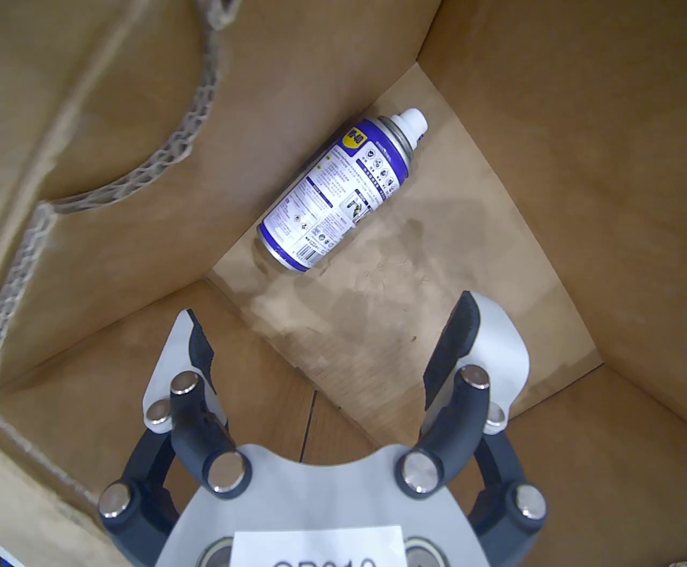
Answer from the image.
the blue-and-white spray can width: 4.8 centimetres
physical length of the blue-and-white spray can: 12.6 centimetres
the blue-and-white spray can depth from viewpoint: 14.8 centimetres
